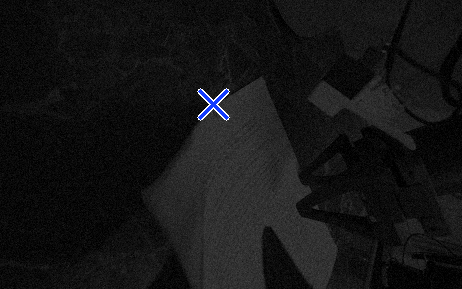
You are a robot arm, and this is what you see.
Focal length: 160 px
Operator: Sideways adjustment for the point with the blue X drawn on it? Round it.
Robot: 2 centimetres left
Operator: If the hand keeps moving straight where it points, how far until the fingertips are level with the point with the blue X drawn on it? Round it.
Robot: 10 centimetres
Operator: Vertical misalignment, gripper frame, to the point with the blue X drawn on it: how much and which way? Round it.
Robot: 5 centimetres up
